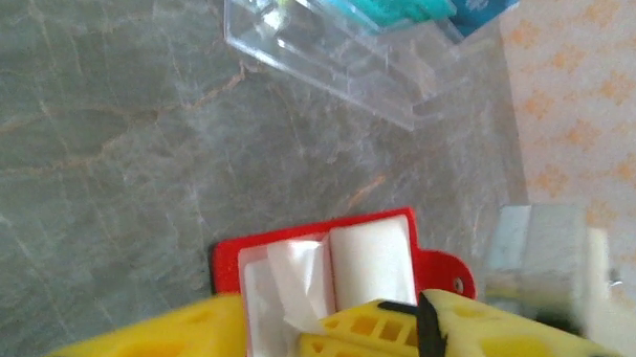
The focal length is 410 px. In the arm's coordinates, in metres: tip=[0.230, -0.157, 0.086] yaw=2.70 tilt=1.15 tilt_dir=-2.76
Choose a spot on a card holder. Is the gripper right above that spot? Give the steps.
Card holder: pixel (323, 36)
Where the gripper would land: (139, 303)
Offset right in the image ≈ 0.096 m
Offset up in the image ≈ 0.150 m
Image right, in the arm's axes = (cos(yaw), sin(yaw)) = (cos(2.70), sin(2.70)) = (-0.904, 0.427)
Image up, in the arm's axes = (-sin(yaw), cos(yaw)) = (-0.427, -0.904)
Move = offset right × image right + offset up × image up = 0.096 × (-0.904, 0.427) + 0.150 × (-0.427, -0.904) = (-0.151, -0.095) m
Target = tip + move = (0.230, -0.157) + (-0.151, -0.095) = (0.079, -0.252) m
Length of the move = √((-0.151)² + (-0.095)²) = 0.178 m
Lined up (within 0.02 m)? 0.178 ≥ 0.02, so no
